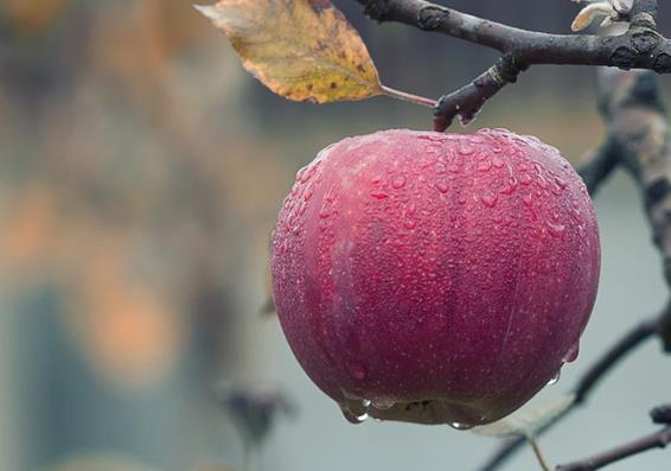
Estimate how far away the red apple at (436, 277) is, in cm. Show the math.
Edges: (268, 265), (601, 265)
True size: about 7.4 cm
Size in the image = 601 - 268 = 333 px
Focal length: about 5270 px
Distance = focal length * true size / size in the image = 5270 * 7.4 / 333 = 117.1 cm
